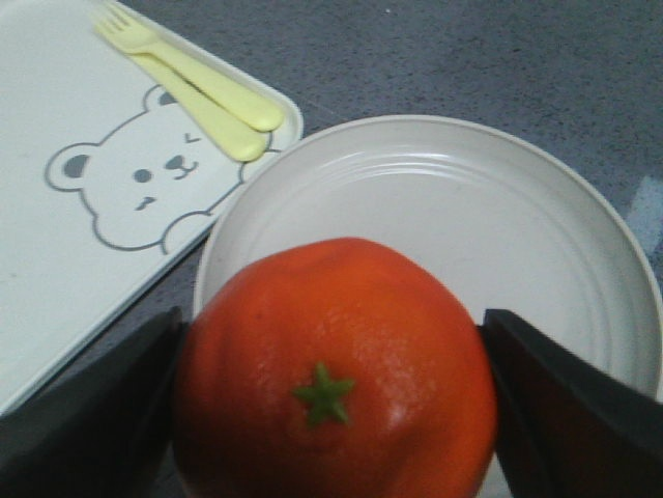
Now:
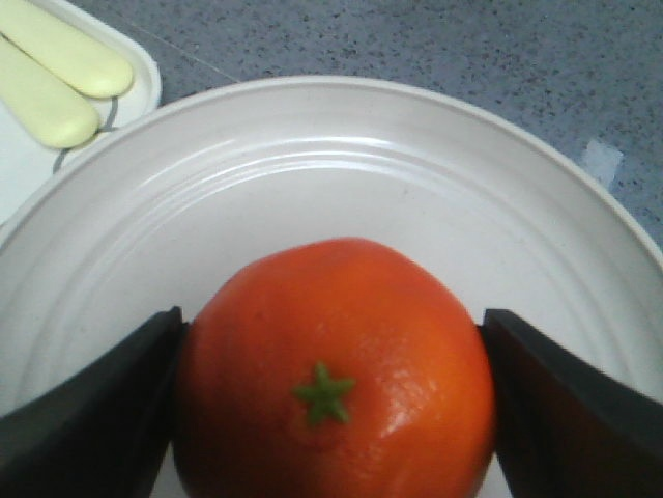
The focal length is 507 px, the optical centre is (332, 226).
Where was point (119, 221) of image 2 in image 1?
[285, 201]
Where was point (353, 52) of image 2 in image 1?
[422, 98]
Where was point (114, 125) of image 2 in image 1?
[273, 148]
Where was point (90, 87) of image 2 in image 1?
[257, 124]
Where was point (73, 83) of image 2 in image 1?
[247, 122]
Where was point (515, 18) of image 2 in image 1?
[539, 72]
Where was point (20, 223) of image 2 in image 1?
[239, 198]
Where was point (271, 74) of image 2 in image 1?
[367, 114]
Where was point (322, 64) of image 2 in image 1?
[401, 107]
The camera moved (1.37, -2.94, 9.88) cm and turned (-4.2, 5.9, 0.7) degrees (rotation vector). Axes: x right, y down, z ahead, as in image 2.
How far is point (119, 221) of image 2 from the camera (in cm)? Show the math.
In image 1: (285, 201)
Lens distortion: small
Without the rotation = (285, 201) rotated by (4.2, -5.9, -0.7) degrees = (231, 164)
Parallax in x = 231 - 119 = 112 px
Pixels from centre = 231 - 332 = -101 px
Depth = (focal length × move right - pixels from centre × move ahead) / parallax = (507 × 1.37 - (-101) × 9.88) / 112 = (694.59 - (-997.88)) / 112 = 1692.47 / 112 = 15.1 cm
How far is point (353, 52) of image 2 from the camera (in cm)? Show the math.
In image 1: (422, 98)
Lens distortion: small
Without the rotation = (422, 98) rotated by (4.2, -5.9, -0.7) degrees = (368, 59)
Parallax in x = 368 - 353 = 15 px
Pixels from centre = 368 - 332 = 36 px
Depth = (focal length × move right - pixels from centre × move ahead) / parallax = (507 × 1.37 - 36 × 9.88) / 15 = (694.59 - 355.68) / 15 = 338.91 / 15 = 22.6 cm
